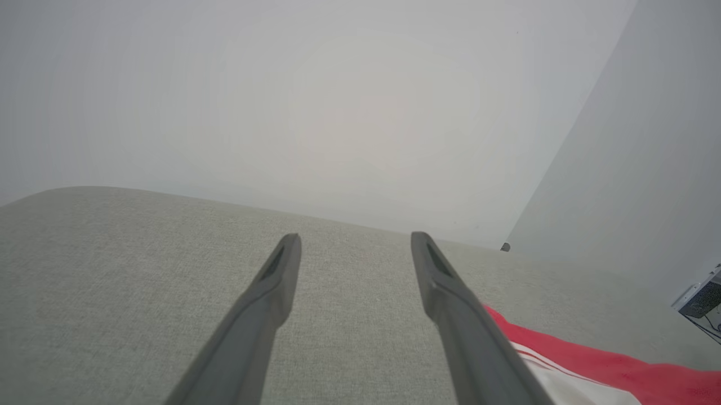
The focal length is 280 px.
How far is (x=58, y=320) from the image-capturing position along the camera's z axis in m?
0.192

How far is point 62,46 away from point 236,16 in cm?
30.8

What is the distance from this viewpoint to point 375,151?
1.954 ft

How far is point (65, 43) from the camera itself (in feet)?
1.437

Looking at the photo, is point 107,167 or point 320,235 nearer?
point 320,235

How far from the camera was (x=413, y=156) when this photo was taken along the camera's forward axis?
610 millimetres

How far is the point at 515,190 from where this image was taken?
2.219 ft

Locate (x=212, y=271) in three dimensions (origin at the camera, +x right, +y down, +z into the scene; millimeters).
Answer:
(-146, 77, 271)

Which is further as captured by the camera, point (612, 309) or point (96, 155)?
point (96, 155)

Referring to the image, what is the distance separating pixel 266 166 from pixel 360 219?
0.808 ft

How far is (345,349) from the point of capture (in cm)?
22.8

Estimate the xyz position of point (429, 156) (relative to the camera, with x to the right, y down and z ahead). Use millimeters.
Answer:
(153, -84, 612)

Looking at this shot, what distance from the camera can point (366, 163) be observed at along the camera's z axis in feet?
1.987

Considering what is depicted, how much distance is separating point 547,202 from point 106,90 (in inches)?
40.44

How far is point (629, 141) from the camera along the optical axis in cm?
68.6

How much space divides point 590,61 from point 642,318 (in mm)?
496

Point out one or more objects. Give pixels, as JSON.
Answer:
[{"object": "garment", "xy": [591, 365]}]

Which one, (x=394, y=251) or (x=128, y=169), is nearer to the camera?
(x=394, y=251)
